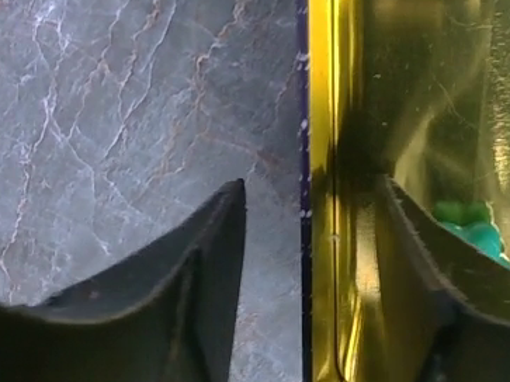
<question>Hey, is the green candy seen at (475, 229) within 2 centimeters of your fingertips right now?
A: No B: Yes</question>
<answer>A</answer>
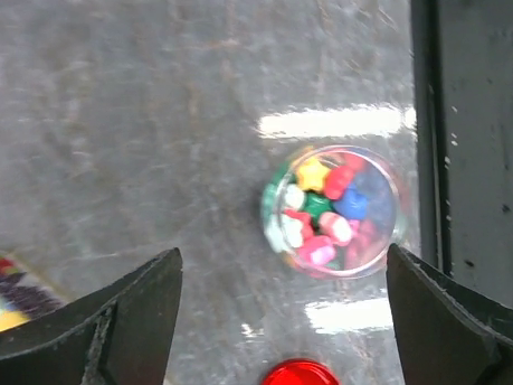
<question>Hey, is the black arm-base rail seen at (500, 134) within 48 centimeters of your fingertips right now?
A: No B: Yes</question>
<answer>B</answer>
